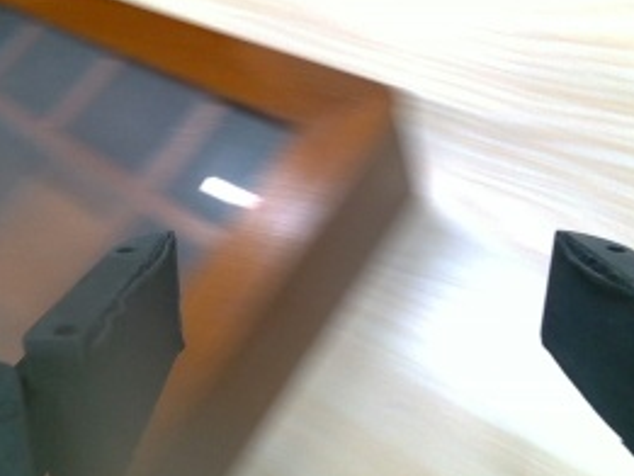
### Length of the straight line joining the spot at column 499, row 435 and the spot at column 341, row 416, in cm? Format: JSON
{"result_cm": 5.2}

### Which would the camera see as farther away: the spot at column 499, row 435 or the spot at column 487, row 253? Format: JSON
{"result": "spot at column 487, row 253"}

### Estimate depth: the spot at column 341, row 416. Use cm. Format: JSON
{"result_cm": 18.5}

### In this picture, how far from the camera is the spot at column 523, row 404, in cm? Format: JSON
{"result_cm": 17.1}

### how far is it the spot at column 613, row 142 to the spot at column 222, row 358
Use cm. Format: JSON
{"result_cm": 16.3}

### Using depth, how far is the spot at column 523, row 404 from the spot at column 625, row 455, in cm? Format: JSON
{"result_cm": 3.1}

